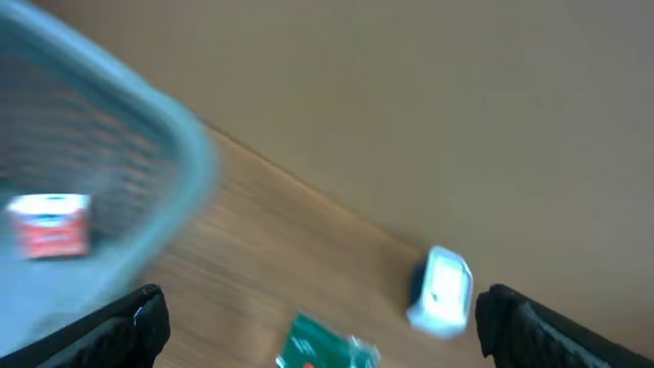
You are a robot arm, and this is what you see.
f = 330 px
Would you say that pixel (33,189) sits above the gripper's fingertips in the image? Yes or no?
Yes
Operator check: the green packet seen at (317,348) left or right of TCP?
left
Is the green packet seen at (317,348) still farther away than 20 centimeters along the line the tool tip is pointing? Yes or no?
Yes
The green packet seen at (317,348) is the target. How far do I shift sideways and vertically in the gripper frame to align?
Left 1.6 centimeters and down 36.2 centimeters
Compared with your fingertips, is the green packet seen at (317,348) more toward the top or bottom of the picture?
Bottom
